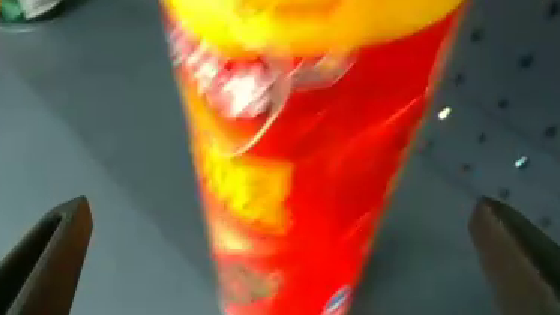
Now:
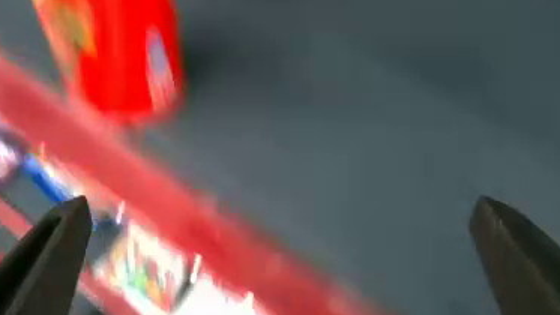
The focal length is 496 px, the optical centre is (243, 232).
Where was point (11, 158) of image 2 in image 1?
hidden
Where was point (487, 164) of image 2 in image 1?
out of view
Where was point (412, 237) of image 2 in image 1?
out of view
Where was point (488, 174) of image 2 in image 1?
out of view
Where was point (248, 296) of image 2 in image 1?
out of view
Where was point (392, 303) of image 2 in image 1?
out of view
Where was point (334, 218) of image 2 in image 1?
out of view
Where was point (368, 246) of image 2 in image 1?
out of view
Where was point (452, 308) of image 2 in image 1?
out of view
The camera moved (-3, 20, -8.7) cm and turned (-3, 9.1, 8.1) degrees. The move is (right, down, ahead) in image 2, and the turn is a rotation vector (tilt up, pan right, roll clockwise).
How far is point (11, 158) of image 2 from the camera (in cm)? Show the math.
Same point in image 1: hidden, so can't triangulate
Depth by eye ≈ 74.4 cm
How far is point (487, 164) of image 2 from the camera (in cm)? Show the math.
Same point in image 1: out of view, so can't triangulate
Depth by eye ≈ 27.1 cm
